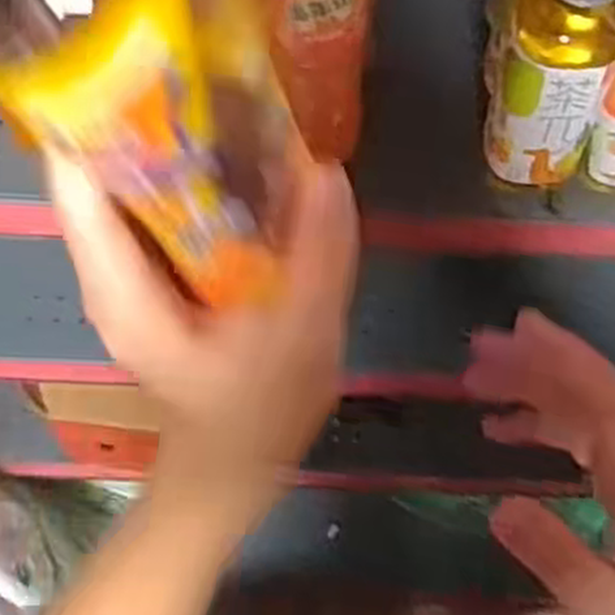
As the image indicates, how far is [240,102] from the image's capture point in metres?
0.227

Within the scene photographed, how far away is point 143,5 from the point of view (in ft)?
0.614

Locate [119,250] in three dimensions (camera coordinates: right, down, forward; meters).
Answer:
(-0.057, -0.017, 0.285)

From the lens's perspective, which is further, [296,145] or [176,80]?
[296,145]

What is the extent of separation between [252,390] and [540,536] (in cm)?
12.9

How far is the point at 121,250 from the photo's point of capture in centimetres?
28.5

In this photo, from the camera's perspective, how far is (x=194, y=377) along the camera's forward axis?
1.048ft

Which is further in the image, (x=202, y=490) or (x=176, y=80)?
(x=202, y=490)

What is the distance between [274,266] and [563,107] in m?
0.335

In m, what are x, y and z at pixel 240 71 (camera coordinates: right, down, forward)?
(-0.016, -0.056, 0.222)

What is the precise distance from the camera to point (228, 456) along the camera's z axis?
0.354m

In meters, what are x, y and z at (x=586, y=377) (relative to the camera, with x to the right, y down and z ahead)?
(0.111, 0.028, 0.372)

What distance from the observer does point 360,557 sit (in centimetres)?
168.5

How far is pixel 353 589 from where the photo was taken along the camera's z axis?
1668 millimetres

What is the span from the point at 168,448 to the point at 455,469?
2.936 ft

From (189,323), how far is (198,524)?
108mm

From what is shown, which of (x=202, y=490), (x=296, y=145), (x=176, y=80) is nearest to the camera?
(x=176, y=80)

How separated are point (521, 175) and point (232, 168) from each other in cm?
41.4

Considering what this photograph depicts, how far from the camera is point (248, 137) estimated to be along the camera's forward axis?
24.1cm

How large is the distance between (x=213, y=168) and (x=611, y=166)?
0.446m

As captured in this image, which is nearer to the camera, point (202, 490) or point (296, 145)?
point (296, 145)

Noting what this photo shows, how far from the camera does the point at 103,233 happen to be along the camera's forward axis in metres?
0.280

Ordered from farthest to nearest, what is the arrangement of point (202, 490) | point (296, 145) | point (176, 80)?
point (202, 490) → point (296, 145) → point (176, 80)
